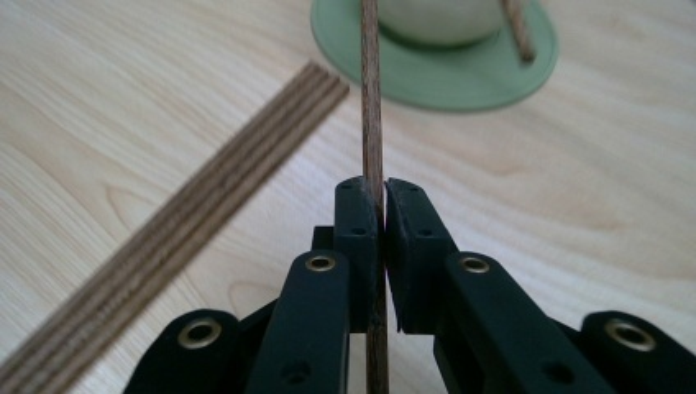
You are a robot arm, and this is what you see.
The estimated depth of pixel <668, 71> from the camera is 22.5 cm.
Pixel <654, 166> is at a depth of 18.6 cm.
Straight-line distance, pixel <417, 261> to pixel <668, 71>: 25.8 cm.
